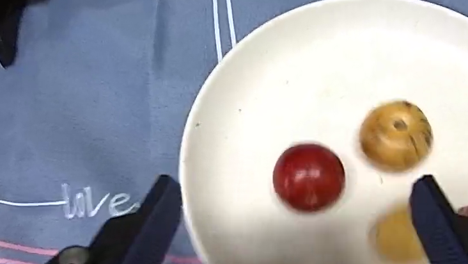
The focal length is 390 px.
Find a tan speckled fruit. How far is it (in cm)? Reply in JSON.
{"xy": [395, 134], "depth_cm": 22.9}
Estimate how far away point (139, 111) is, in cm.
28.8
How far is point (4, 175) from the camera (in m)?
0.256
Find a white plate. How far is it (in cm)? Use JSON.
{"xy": [310, 73], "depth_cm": 29.2}
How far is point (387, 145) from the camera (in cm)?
22.7
